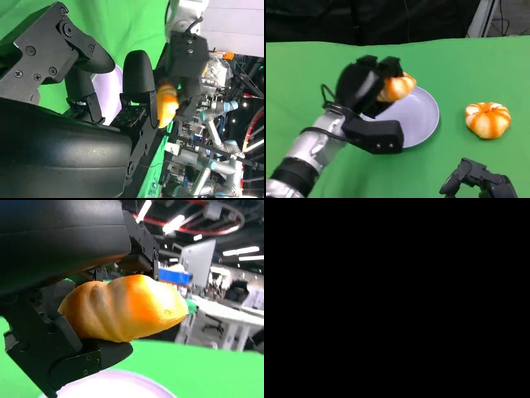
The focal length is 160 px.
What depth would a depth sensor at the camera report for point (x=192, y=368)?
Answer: ~0.39 m
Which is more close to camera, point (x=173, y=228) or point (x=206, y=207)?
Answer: point (x=206, y=207)
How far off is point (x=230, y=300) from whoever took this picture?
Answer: ~2.89 m
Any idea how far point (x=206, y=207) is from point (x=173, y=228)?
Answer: ~1.50 m
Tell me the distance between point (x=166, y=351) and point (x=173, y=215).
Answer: ~5.30 m
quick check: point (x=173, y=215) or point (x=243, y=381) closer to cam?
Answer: point (x=243, y=381)
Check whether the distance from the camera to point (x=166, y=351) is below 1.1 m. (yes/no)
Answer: yes
